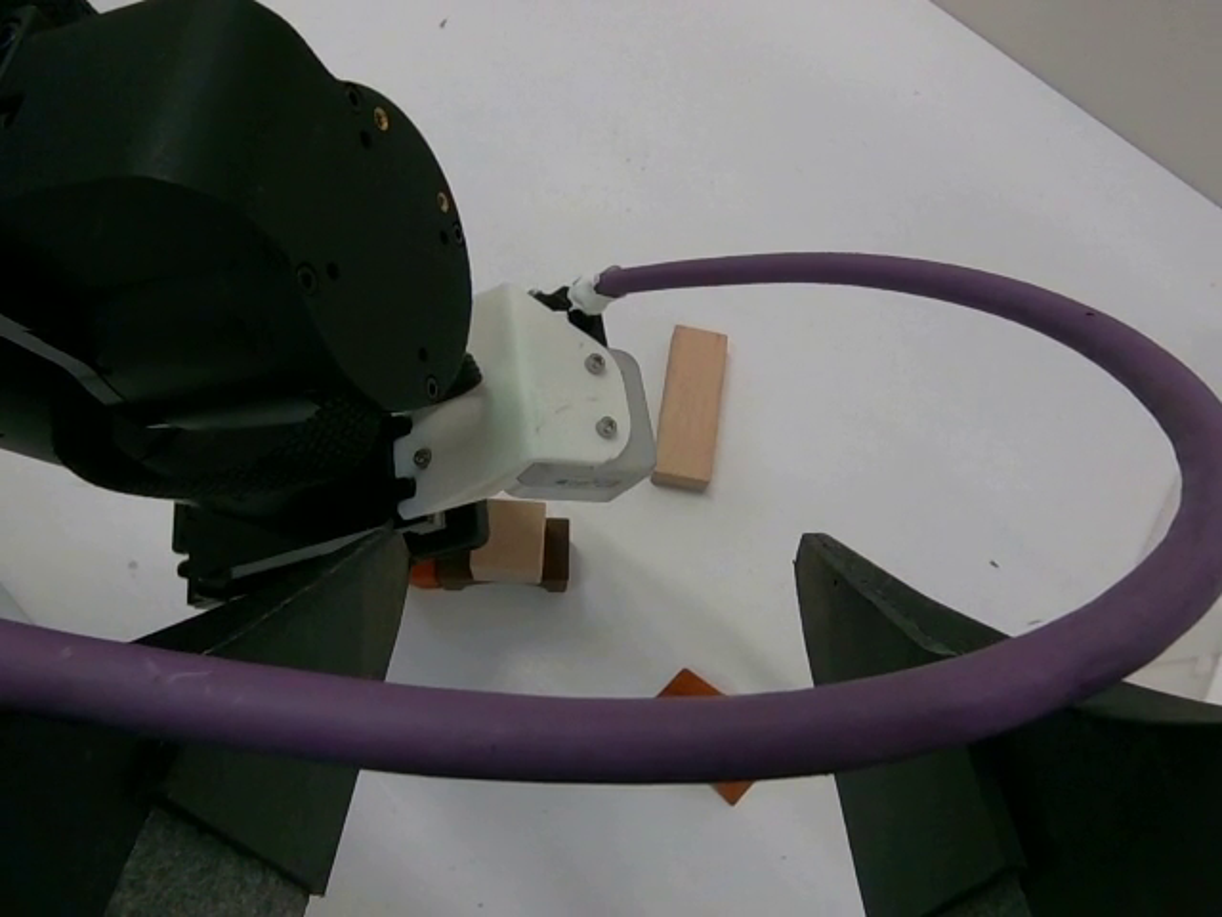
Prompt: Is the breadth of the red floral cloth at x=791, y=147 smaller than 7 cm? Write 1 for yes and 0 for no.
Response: I don't see a red floral cloth.

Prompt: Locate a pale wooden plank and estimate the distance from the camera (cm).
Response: x=688, y=405, 39.7 cm

